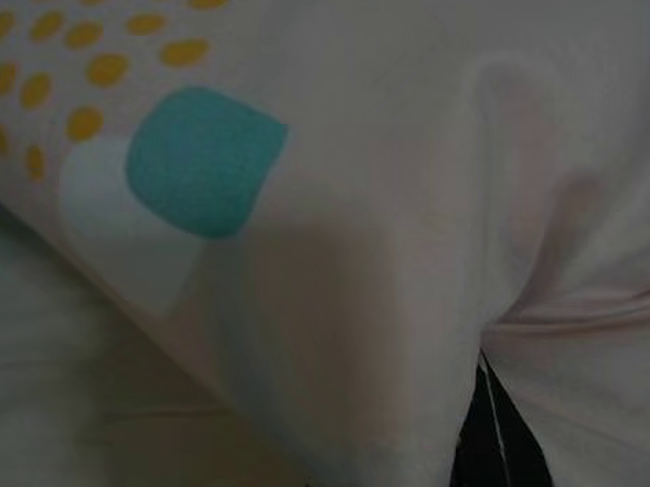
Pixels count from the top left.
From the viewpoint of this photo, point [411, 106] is 7.2 centimetres away.
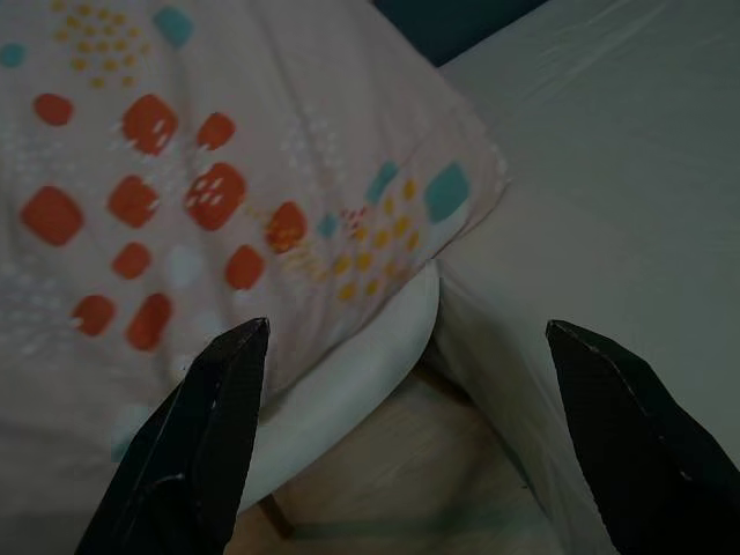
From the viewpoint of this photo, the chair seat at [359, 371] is 46.0 centimetres away.
